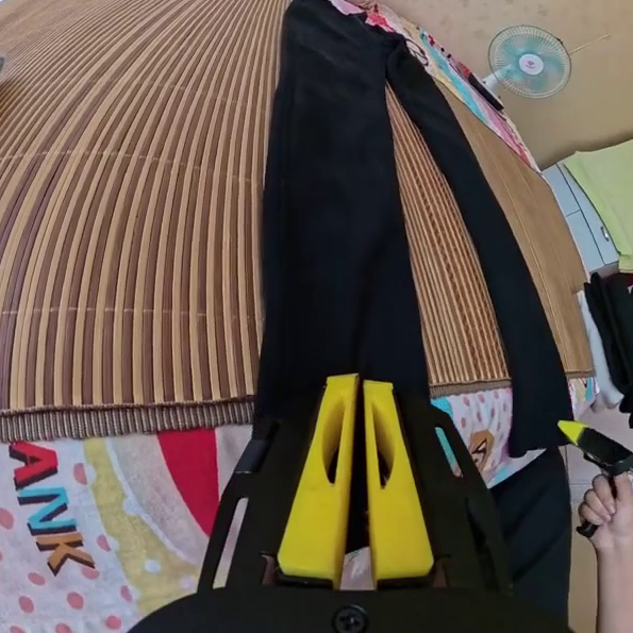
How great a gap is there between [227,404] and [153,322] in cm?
6.6

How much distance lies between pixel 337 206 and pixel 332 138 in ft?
0.376

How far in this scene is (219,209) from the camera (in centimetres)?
22.7

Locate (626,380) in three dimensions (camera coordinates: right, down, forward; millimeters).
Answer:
(979, 141, 617)

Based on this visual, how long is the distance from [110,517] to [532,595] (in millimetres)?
595

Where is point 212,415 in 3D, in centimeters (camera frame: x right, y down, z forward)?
(-6.2, 5.5, 16.6)

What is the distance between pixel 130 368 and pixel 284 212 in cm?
17.0

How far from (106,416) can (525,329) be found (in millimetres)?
496

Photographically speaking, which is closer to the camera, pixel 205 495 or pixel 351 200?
pixel 205 495

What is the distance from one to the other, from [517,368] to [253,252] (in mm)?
373

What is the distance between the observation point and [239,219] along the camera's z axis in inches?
9.13

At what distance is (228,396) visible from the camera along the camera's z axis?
0.174 m

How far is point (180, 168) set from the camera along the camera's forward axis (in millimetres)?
222

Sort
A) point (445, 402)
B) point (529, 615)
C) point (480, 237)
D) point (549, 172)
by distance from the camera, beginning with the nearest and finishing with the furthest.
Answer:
point (529, 615) < point (445, 402) < point (480, 237) < point (549, 172)

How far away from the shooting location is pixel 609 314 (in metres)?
0.719

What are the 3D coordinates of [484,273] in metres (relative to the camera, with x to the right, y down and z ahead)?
(0.254, -0.076, 0.423)

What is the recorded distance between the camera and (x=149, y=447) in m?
0.144

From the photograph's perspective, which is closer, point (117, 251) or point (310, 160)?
point (117, 251)

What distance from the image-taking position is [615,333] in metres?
0.680

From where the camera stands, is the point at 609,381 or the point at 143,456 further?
the point at 609,381

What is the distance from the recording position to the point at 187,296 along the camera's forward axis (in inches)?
7.44

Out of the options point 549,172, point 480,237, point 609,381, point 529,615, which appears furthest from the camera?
point 549,172

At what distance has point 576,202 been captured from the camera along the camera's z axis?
1699 mm
